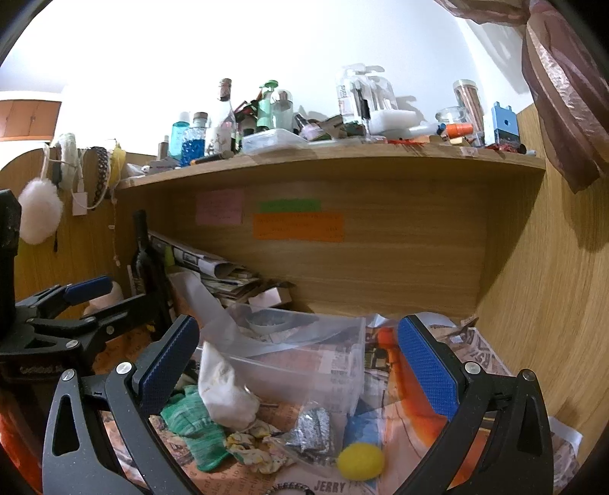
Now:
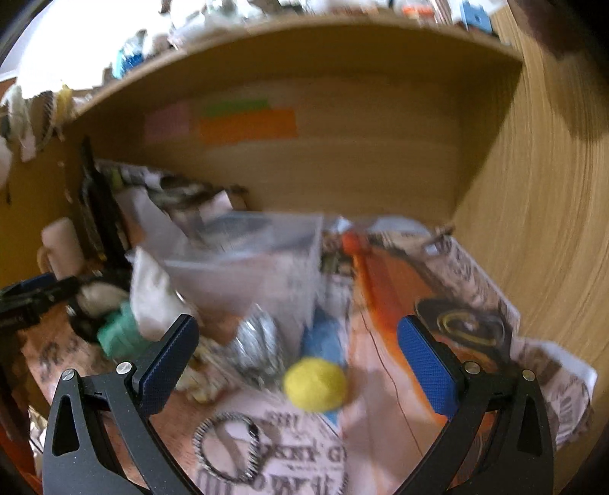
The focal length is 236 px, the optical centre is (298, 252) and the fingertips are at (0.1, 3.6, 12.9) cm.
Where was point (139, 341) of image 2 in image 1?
[208, 424]
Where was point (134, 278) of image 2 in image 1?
[202, 369]
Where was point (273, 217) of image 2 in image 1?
[318, 315]
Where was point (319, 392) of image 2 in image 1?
[364, 466]
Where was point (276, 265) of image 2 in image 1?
[321, 360]
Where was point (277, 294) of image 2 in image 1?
[323, 386]
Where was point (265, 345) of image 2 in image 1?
[320, 431]
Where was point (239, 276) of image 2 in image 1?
[290, 368]
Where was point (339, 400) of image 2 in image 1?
[377, 471]
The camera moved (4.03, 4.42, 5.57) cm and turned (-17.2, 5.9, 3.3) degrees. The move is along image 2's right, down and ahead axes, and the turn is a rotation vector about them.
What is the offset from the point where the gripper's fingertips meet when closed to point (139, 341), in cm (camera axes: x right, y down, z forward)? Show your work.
Match in image 1: (208, 424)
Lens distortion: too large to triangulate
Depth by eye ≈ 18.0 cm
Right of the camera ≈ -15.5 cm
Down from the camera ≈ 8.7 cm
Offset = (right, down, depth) - fingertips = (-15.5, 8.7, 18.0) - (0.1, 3.6, 12.9) = (-15.6, 5.1, 5.1) cm
Would the fingertips close on that exact spot? no
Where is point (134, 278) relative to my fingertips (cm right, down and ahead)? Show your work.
Match in image 1: (202, 369)
Lens distortion: too large to triangulate
Depth by eye ≈ 21.6 cm
Right of the camera ≈ -18.4 cm
Down from the camera ≈ 2.9 cm
Offset = (right, down, depth) - fingertips = (-18.4, 2.9, 21.6) - (0.1, 3.6, 12.9) = (-18.5, -0.7, 8.7) cm
Would the fingertips close on that exact spot? no
